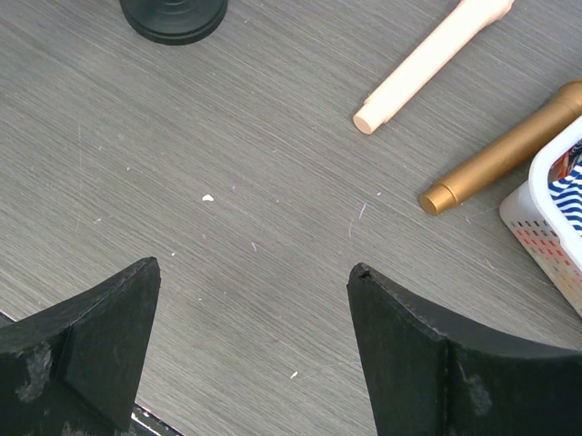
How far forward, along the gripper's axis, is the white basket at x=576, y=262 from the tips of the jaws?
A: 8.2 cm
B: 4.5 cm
A
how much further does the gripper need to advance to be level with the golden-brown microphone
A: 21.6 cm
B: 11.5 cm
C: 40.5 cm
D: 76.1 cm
A
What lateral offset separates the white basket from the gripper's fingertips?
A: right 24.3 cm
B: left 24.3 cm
A
